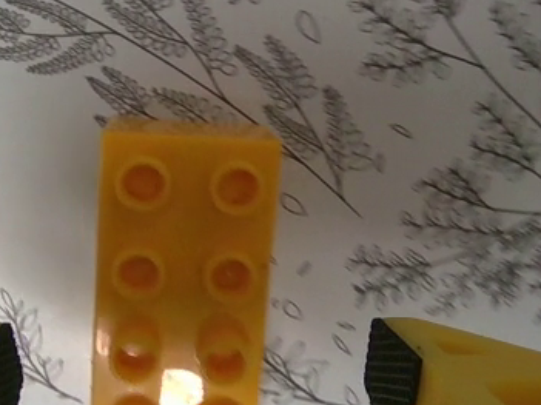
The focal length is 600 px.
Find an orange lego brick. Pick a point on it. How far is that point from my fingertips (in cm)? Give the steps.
Where the fingertips would meet: pixel (195, 348), depth: about 9.3 cm
Orange lego brick: pixel (188, 193), depth: about 10.6 cm
Ahead = object depth - fingertip depth = 10.6 - 9.3 = 1.3 cm
Right of the fingertips: about -0.1 cm
Down from the fingertips: about -2.3 cm
Total distance = sqrt(ahead^2 + right^2 + down^2) = sqrt(1.3^2 + (-0.1)^2 + (-2.3)^2) = 2.6 cm
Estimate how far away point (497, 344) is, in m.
0.078
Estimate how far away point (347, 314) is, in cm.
13.1
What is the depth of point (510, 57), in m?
0.124
